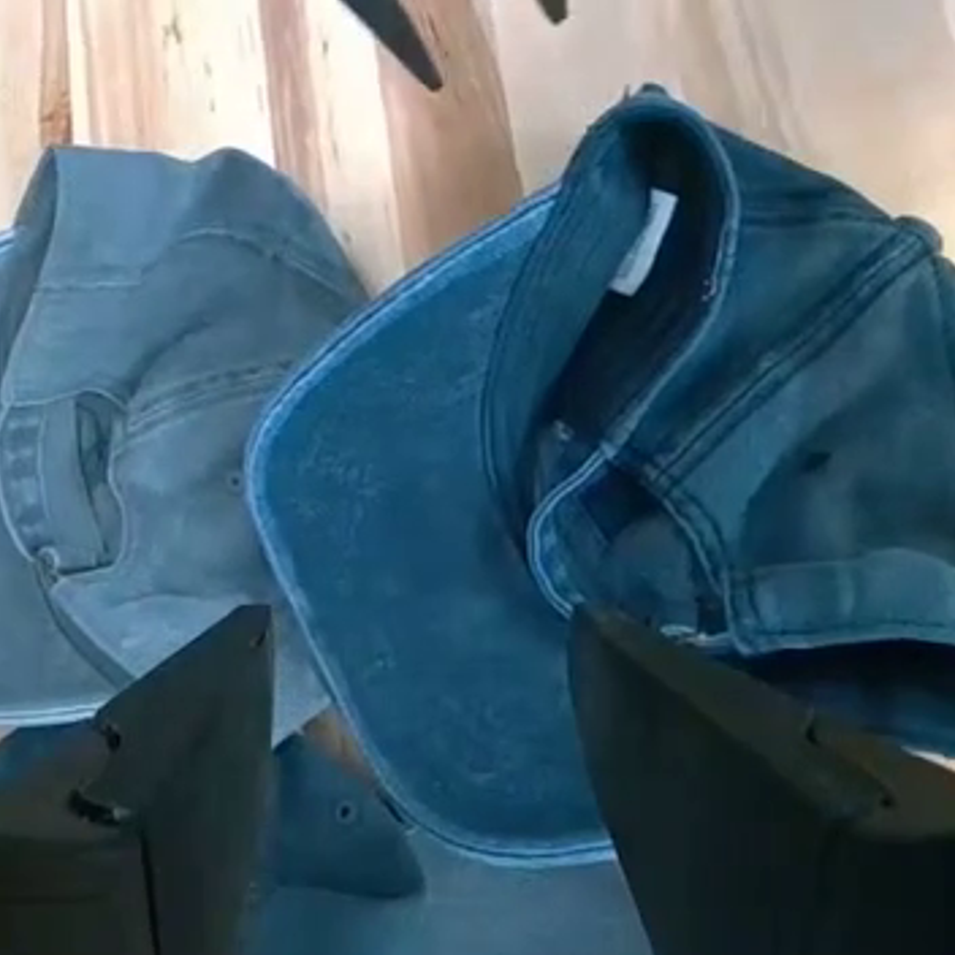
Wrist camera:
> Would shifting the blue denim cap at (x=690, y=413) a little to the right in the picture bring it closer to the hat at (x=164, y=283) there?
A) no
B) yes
A)
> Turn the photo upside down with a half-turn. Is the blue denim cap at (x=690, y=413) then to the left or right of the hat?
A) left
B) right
A)
